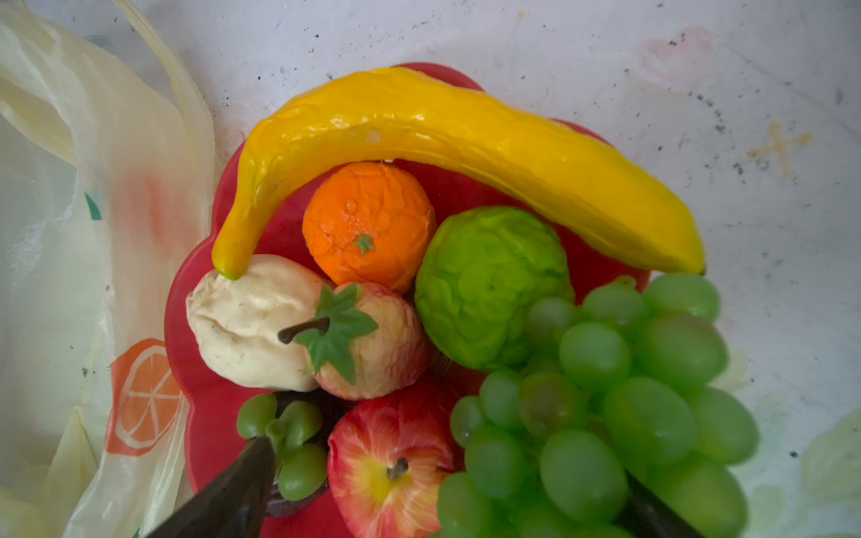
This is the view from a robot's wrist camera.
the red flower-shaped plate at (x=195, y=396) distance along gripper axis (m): 0.065
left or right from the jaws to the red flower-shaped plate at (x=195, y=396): left
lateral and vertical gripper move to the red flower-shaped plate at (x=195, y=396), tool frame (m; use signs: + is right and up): (-0.125, -0.040)
